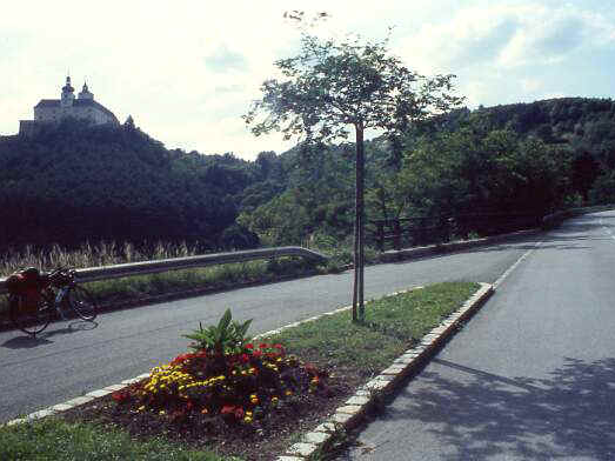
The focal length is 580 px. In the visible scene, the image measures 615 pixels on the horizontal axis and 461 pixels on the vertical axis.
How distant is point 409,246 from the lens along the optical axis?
27415 millimetres

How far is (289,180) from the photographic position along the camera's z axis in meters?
8.43

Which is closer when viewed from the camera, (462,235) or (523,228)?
(462,235)

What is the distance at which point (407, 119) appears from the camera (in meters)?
7.79

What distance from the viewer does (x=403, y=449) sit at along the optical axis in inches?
164

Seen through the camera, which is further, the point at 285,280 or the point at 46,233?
the point at 46,233

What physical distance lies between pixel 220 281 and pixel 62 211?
4045 cm

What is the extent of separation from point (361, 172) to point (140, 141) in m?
73.2

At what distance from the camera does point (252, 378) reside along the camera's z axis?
195 inches

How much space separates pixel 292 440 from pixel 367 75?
16.2 ft

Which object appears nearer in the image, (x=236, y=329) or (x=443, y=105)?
(x=236, y=329)

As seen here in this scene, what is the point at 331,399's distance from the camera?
16.6 feet

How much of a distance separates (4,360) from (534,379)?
634 centimetres

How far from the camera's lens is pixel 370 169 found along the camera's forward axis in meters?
8.74

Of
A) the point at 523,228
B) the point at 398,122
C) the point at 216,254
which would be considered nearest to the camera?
the point at 398,122

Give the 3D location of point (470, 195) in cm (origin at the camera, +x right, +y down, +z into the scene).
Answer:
(952, -202, 3343)

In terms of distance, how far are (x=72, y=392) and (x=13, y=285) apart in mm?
4293

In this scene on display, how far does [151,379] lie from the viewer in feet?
17.1

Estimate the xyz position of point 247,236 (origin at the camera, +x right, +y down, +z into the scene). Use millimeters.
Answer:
(-5385, 579, 51846)

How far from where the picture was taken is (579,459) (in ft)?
12.9

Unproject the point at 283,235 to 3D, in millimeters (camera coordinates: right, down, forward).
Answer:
(-2123, 477, 52184)

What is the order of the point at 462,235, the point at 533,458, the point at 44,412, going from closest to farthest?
the point at 533,458
the point at 44,412
the point at 462,235

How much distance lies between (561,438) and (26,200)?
175 feet
